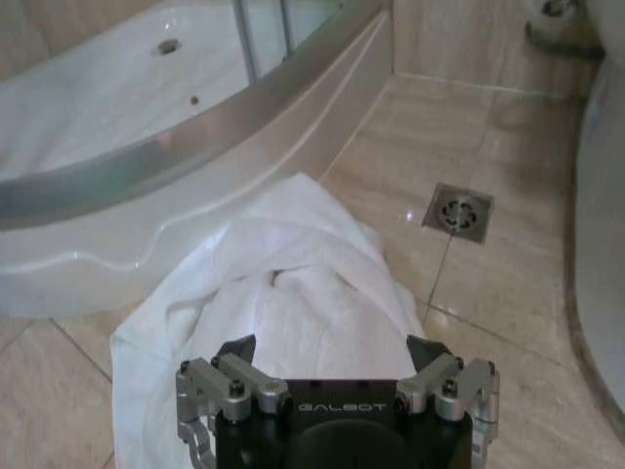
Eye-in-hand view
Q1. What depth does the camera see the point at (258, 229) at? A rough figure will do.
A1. Approximately 46 centimeters.

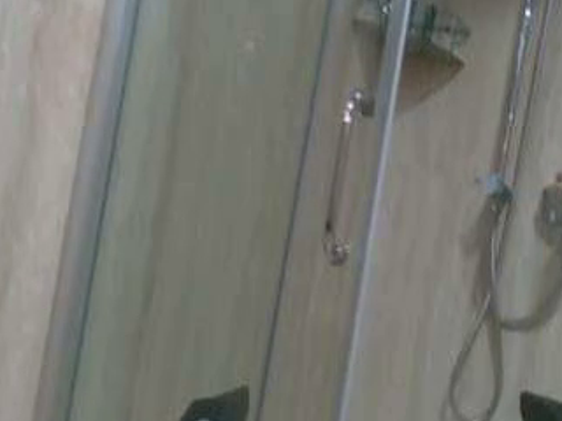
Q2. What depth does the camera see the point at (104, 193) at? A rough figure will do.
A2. Approximately 84 centimeters.

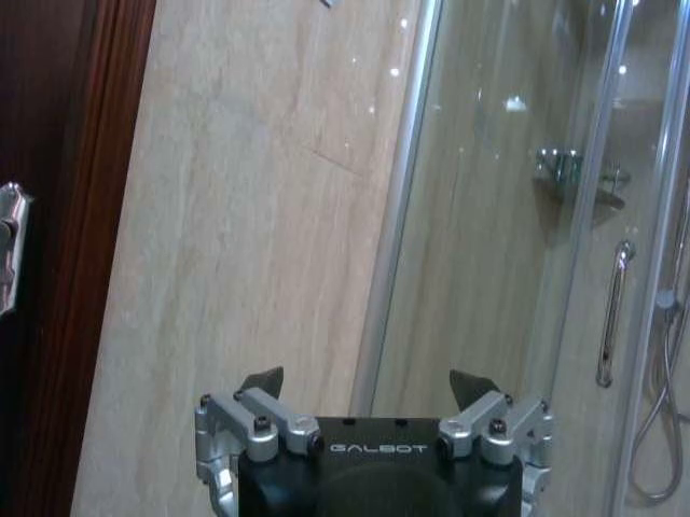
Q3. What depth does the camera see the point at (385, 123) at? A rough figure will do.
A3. Approximately 71 centimeters.

